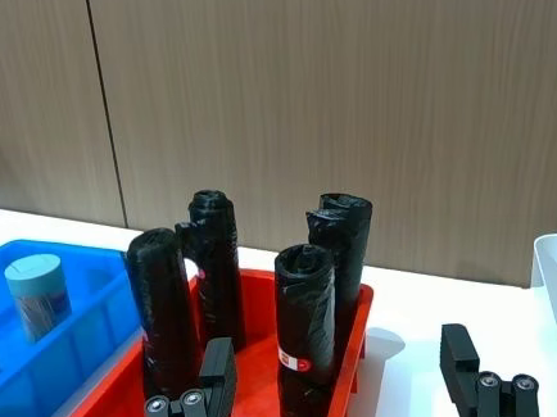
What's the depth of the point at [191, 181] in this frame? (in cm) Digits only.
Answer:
71.5
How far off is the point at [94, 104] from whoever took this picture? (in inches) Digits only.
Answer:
28.7
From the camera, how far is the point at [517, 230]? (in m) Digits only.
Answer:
0.561
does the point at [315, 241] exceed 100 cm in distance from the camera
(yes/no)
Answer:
No
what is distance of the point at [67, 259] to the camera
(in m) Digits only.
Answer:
0.587
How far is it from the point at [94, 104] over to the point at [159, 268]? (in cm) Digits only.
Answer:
43.9
